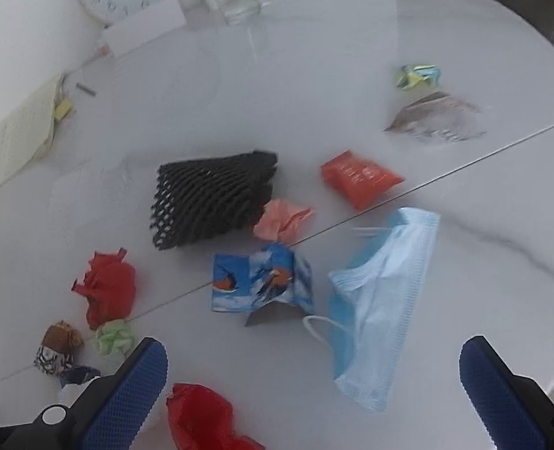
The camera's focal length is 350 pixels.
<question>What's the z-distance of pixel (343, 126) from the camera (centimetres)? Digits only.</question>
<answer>38.9</answer>
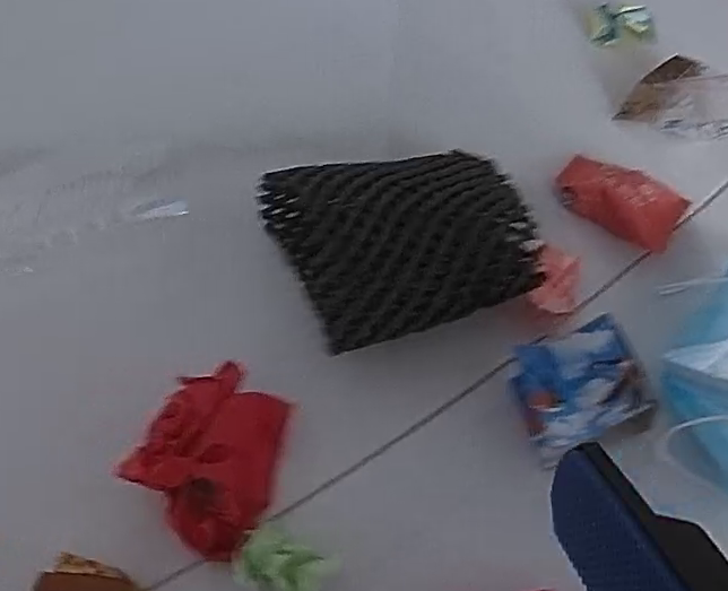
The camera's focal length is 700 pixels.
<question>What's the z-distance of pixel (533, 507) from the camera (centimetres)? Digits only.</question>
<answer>30.1</answer>
